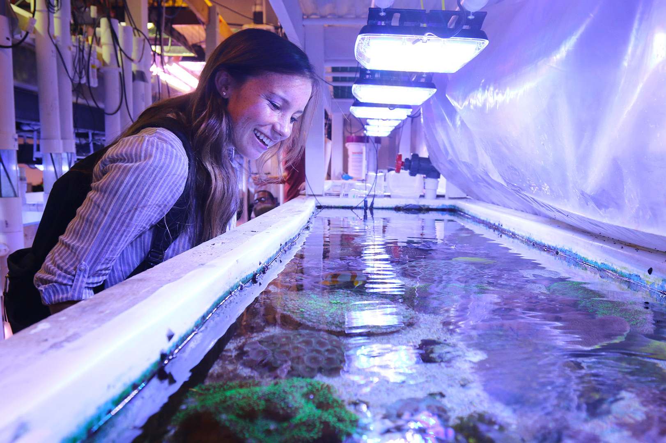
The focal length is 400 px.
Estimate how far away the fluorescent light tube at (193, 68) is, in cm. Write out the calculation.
Edges: (178, 62), (200, 73)
Real size ≈ 30.9 cm
Size in the image = √((200 − 178)² + (73 − 62)²) = 25 px
Distance from the camera = focal length × real size ÷ size in the image = 400 × 30.9 ÷ 25 = 494.4 cm
